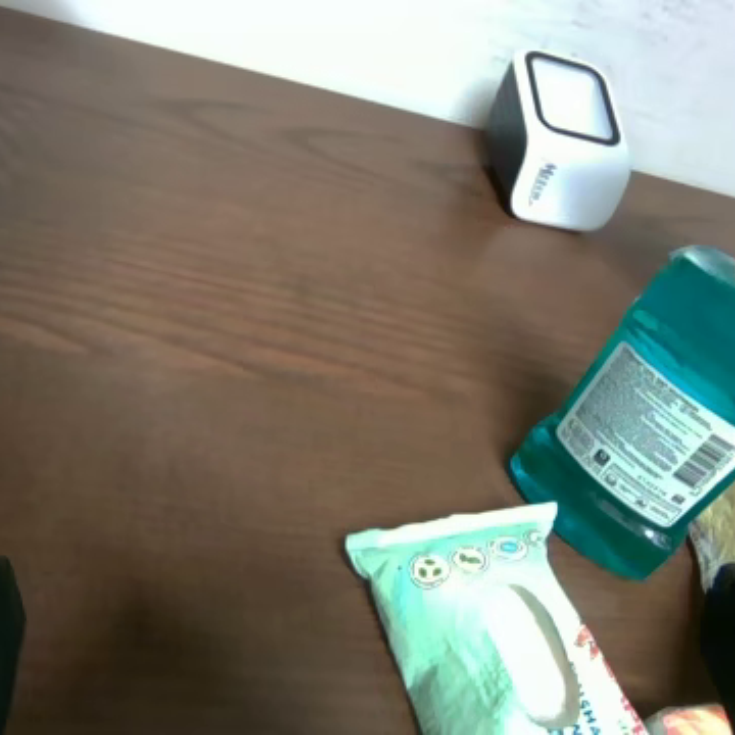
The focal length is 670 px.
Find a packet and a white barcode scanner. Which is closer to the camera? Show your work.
Packet: pixel (503, 664), depth ≈ 20.6 cm
White barcode scanner: pixel (558, 145), depth ≈ 45.7 cm
Comparison: 20.6 < 45.7
Closer to the camera: packet
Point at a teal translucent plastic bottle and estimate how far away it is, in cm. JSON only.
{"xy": [715, 374], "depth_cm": 22.1}
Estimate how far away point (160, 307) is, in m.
0.318
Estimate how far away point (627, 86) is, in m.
0.583
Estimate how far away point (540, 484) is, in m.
0.288
